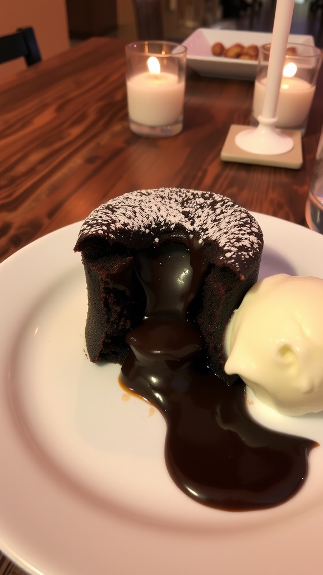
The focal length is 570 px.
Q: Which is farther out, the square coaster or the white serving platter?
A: The white serving platter sits farther back.
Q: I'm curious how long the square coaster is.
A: Looks like 8.1 centimeters.
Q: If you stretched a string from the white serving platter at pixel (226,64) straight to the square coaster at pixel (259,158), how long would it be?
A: My estimate is 21.6 centimeters.
